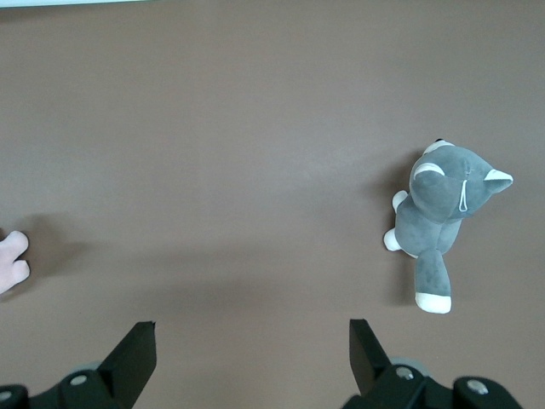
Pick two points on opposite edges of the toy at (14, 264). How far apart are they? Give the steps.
Real size ≈ 9.7 cm
Endpoints: (14, 231), (14, 285)
Size in the image = 285 - 231 = 54 px
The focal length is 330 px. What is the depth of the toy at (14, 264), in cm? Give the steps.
Distance from the camera = focal length × real size / size in the image = 330 × 9.7 / 54 = 59.3 cm
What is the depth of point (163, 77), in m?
0.608
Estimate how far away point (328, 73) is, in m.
0.607
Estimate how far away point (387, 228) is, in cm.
61.6
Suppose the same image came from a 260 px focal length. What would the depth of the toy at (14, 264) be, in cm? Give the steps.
Distance from the camera = focal length × real size / size in the image = 260 × 9.7 / 54 = 46.7 cm
